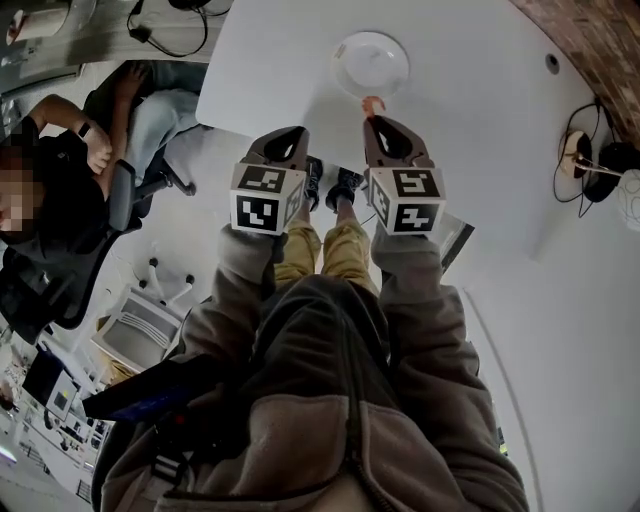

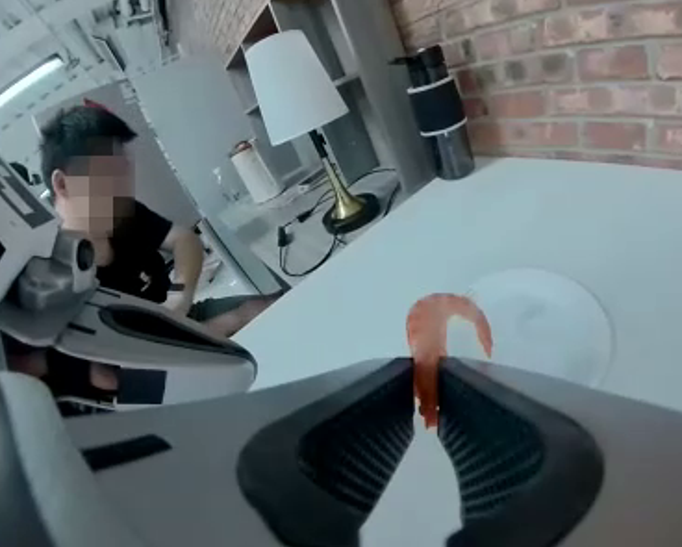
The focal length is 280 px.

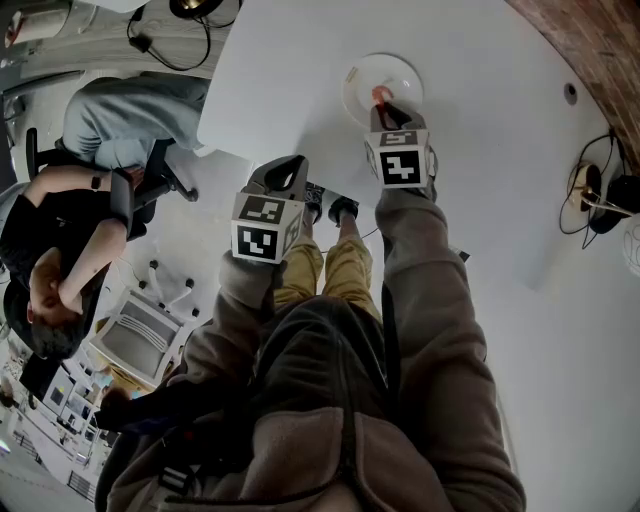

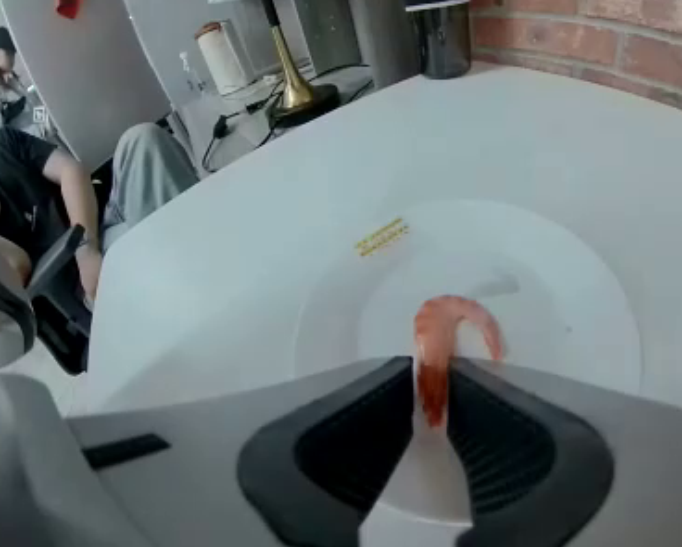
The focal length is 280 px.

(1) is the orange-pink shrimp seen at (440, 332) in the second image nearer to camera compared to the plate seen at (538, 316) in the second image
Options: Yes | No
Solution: Yes
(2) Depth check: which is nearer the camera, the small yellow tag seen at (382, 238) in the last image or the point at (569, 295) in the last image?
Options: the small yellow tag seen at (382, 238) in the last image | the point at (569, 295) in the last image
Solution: the point at (569, 295) in the last image
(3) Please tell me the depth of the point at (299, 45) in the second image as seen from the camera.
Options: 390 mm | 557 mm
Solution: 390 mm
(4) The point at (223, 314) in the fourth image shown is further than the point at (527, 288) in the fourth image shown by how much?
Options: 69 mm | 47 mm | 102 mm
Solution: 69 mm
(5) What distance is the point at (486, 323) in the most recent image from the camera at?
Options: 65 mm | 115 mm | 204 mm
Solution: 115 mm
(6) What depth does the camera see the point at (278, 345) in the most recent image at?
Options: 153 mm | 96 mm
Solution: 153 mm
